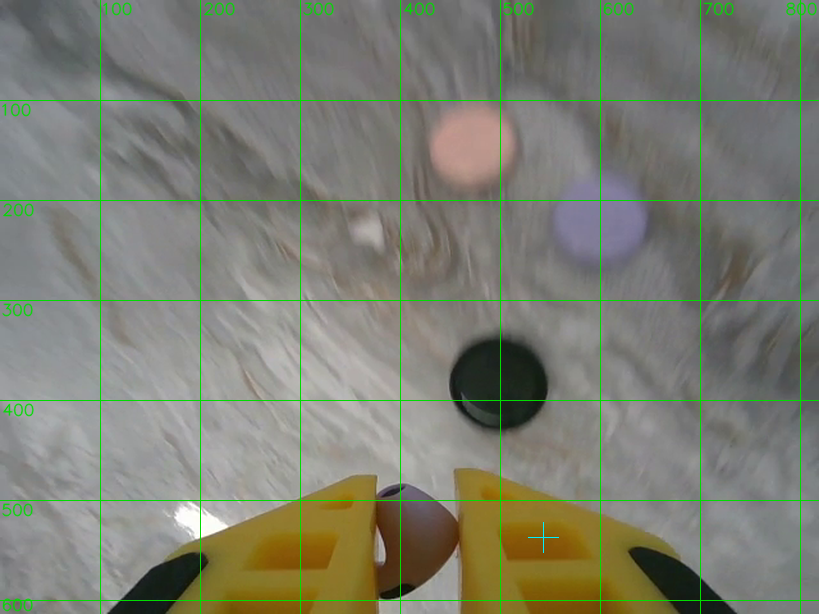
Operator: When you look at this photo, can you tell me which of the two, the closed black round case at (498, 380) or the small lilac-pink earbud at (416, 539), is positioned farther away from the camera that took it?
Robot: the closed black round case
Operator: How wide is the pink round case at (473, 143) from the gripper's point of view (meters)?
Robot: 0.049 meters
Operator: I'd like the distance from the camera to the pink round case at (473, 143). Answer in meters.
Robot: 0.281 meters
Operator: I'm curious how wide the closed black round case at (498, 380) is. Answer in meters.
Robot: 0.047 meters
